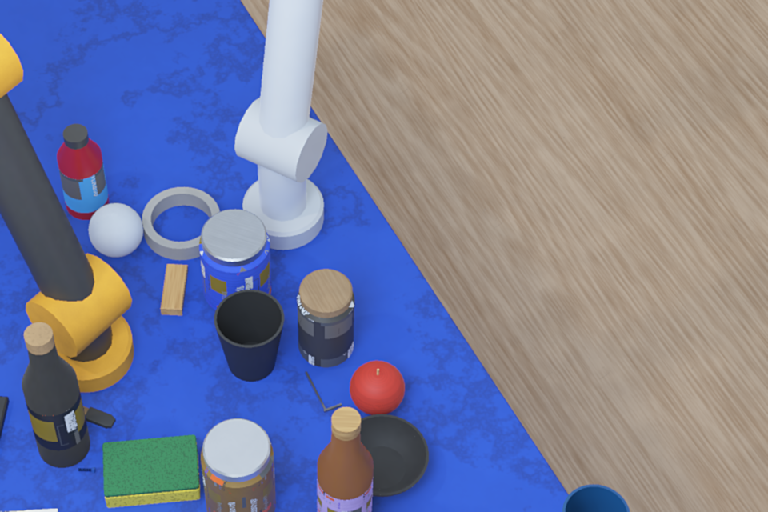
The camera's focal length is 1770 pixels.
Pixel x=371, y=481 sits 6.2 feet from the camera.
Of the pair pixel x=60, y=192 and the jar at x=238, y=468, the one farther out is pixel x=60, y=192.
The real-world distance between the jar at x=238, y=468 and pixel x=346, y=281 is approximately 0.9 feet.
